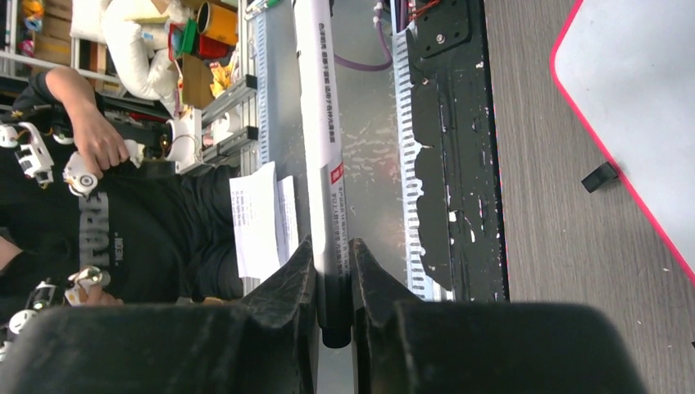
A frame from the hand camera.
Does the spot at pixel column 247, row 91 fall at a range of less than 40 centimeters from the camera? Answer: no
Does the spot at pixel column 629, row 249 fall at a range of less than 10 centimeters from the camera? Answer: no
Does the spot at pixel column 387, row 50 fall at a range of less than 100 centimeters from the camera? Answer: yes
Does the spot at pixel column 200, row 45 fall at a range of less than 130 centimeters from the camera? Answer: no
